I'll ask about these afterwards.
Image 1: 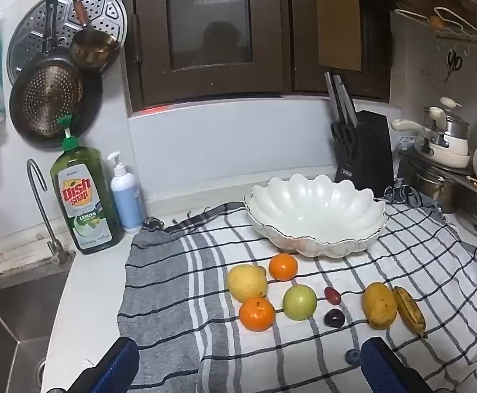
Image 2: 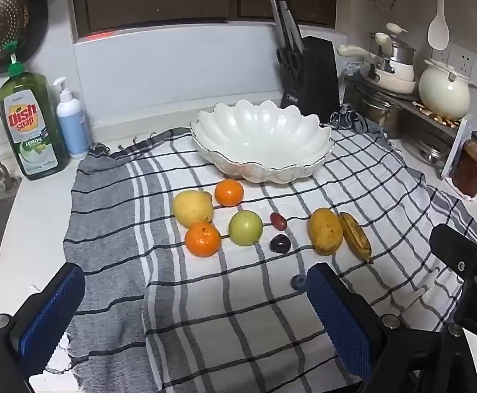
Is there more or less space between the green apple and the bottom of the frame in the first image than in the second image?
less

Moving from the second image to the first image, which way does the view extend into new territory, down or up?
up

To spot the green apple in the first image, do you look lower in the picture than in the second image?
yes

